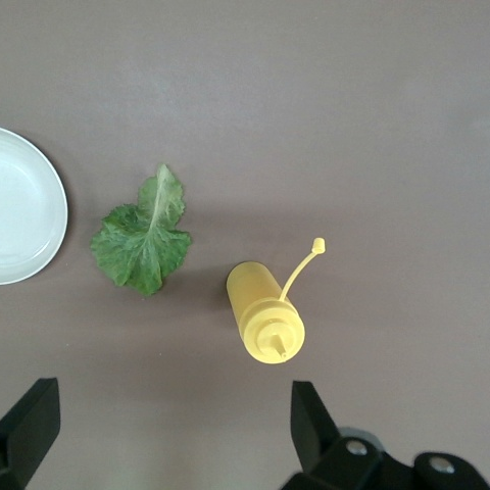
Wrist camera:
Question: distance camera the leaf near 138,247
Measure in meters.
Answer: 0.512 m.

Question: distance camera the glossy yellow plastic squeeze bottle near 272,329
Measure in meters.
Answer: 0.381 m.

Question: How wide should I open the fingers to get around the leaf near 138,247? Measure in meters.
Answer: 0.140 m.

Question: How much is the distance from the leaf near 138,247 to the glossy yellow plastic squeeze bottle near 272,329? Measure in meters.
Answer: 0.215 m.

